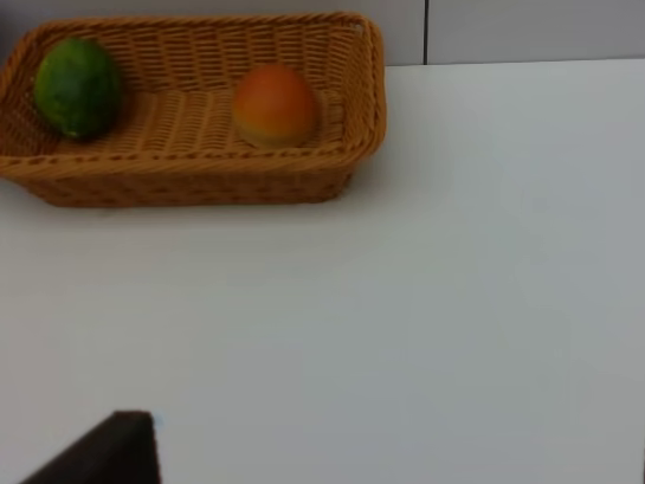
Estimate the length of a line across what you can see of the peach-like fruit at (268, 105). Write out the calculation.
Real size ≈ 6.6 cm
Endpoints: (233, 105), (318, 105)
Size in the image = 318 - 233 = 85 px
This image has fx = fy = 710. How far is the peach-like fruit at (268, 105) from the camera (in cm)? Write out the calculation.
Depth = focal length × real size / size in the image = 710 × 6.6 / 85 = 55.1 cm
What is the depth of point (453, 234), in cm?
51.6
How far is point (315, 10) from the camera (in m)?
0.628
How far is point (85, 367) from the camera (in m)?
0.445
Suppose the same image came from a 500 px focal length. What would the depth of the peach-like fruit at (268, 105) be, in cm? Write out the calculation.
Depth = focal length × real size / size in the image = 500 × 6.6 / 85 = 38.8 cm
